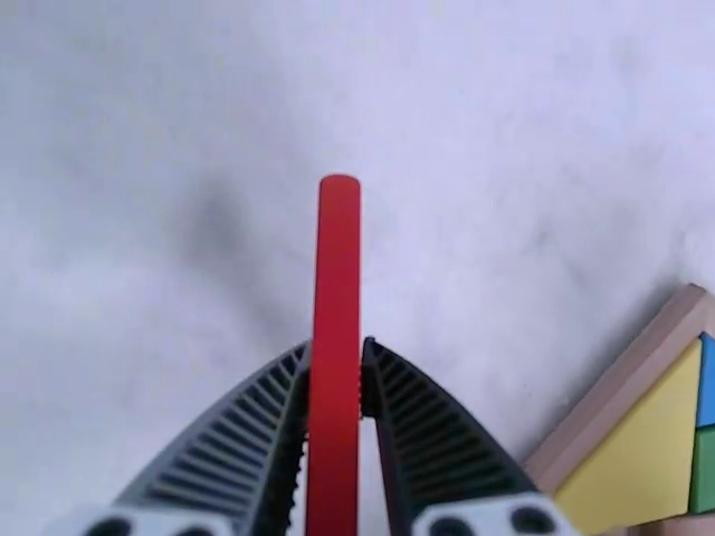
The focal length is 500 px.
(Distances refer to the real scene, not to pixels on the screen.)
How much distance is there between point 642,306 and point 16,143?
188 mm

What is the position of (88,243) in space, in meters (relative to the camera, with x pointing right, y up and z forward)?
(-0.073, 0.007, 0.138)

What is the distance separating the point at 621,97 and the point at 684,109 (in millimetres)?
21

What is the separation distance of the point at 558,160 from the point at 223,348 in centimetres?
11.2

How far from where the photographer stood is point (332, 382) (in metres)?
0.097

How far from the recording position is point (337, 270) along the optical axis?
101mm

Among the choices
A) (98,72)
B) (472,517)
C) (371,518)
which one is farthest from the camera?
(371,518)

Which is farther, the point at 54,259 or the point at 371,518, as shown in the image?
the point at 371,518

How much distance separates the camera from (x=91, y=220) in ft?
0.446

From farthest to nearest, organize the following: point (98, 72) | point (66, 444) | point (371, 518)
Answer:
1. point (371, 518)
2. point (66, 444)
3. point (98, 72)

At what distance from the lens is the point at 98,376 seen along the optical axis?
148 millimetres

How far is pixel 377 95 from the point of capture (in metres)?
0.136

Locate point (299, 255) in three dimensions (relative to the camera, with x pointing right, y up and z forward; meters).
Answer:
(-0.016, 0.004, 0.145)

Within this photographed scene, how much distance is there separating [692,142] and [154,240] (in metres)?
0.159

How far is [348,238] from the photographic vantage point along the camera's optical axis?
10.3 centimetres

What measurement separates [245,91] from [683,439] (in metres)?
0.175

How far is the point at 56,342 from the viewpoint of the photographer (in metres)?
0.144

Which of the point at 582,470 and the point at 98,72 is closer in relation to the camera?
the point at 98,72

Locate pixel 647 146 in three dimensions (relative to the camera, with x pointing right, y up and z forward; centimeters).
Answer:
(8.5, 3.6, 14.9)

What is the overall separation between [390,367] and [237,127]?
0.244 feet

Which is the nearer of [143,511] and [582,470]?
[143,511]

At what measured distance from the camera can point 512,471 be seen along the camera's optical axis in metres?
0.084

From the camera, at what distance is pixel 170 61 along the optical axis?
0.419 feet
